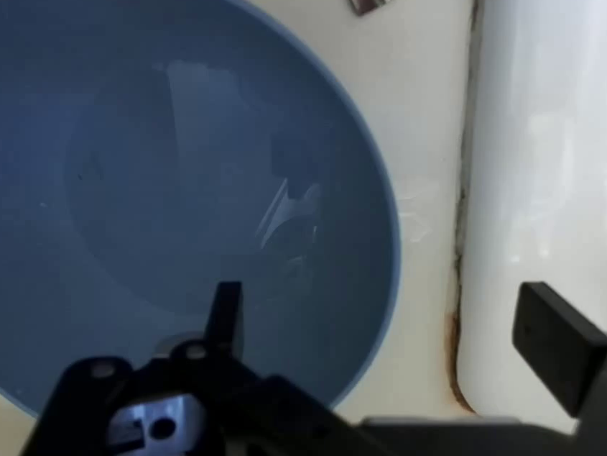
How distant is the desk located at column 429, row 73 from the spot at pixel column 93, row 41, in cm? 11.8 cm
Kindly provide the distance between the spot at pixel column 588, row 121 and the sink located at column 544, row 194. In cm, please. 2.8 cm
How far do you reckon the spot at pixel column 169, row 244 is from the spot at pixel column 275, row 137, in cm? 6.7 cm
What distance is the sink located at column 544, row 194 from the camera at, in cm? 19.5 cm
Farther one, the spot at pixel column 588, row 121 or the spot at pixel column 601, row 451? the spot at pixel column 588, row 121
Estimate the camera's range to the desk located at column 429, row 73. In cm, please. 19.5 cm
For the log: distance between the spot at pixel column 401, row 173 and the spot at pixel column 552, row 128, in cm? 5.4 cm
